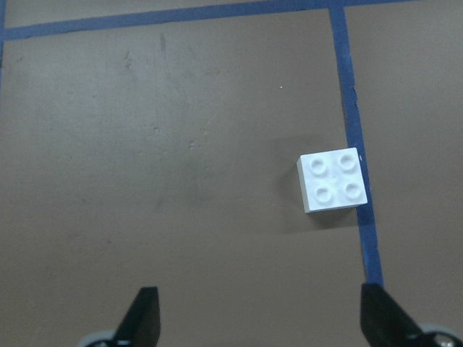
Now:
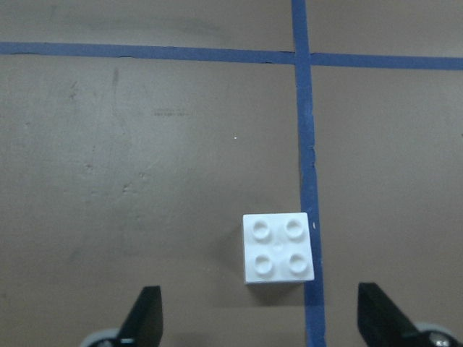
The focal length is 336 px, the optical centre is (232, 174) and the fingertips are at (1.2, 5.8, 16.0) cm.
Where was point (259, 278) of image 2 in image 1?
[321, 206]
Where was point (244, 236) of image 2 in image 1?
[304, 173]
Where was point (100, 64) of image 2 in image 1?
[146, 32]
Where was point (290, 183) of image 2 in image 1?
[336, 123]
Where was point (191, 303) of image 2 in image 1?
[262, 232]
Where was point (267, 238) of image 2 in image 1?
[324, 173]
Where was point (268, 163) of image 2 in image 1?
[314, 107]
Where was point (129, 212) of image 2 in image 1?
[198, 164]
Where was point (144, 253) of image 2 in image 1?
[217, 197]
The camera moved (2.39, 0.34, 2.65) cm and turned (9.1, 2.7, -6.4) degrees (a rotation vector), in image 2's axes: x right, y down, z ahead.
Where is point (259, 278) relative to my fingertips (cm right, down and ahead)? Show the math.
In image 1: (321, 206)
Lens distortion: small
Without the rotation = (321, 206) rotated by (-9.1, -2.7, 6.4) degrees = (299, 270)
Parallax in x = 299 − 259 = 40 px
Pixels from centre = 299 − 232 = 67 px
Depth = (focal length × move right − pixels from centre × move ahead) / parallax = (336 × 2.39 − 67 × 2.65) / 40 = (803.04 − 177.55) / 40 = 625.49 / 40 = 15.6 cm
Right of the camera = (x − centre x) × depth / focal length = (259 − 232) × 15.6 / 336 = 1.3 cm
Down from the camera = (y − centre y) × depth / focal length = (278 − 174) × 15.6 / 336 = 4.8 cm
From the fingertips = (right, down, depth) − fingertips = (1.3, 4.8, 15.6) − (1.2, 5.8, 16.0) = (0.1, -1.0, -0.4) cm
Between the fingers? yes
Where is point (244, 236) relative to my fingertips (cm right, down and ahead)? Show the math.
In image 1: (304, 173)
Lens distortion: small
Without the rotation = (304, 173) rotated by (-9.1, -2.7, 6.4) degrees = (285, 234)
Parallax in x = 285 − 244 = 41 px
Pixels from centre = 285 − 232 = 53 px
Depth = (focal length × move right − pixels from centre × move ahead) / parallax = (336 × 2.39 − 53 × 2.65) / 41 = (803.04 − 140.45) / 41 = 662.59 / 41 = 16.2 cm
Right of the camera = (x − centre x) × depth / focal length = (244 − 232) × 16.2 / 336 = 0.6 cm
Down from the camera = (y − centre y) × depth / focal length = (236 − 174) × 16.2 / 336 = 3.0 cm
From the fingertips = (right, down, depth) − fingertips = (0.6, 3.0, 16.2) − (1.2, 5.8, 16.0) = (-0.6, -2.8, 0.2) cm
Between the fingers? no
